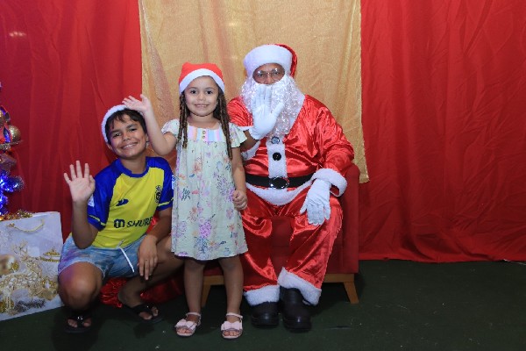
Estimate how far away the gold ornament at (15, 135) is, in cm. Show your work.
Endpoints: (12, 125), (17, 142)
True size ≈ 8.9 cm
Apparent size = √((17 − 12)² + (142 − 125)²) = 18 px
Focal length ≈ 490 px
Distance = focal length × true size ÷ apparent size = 490 × 8.9 ÷ 18 = 242.3 cm
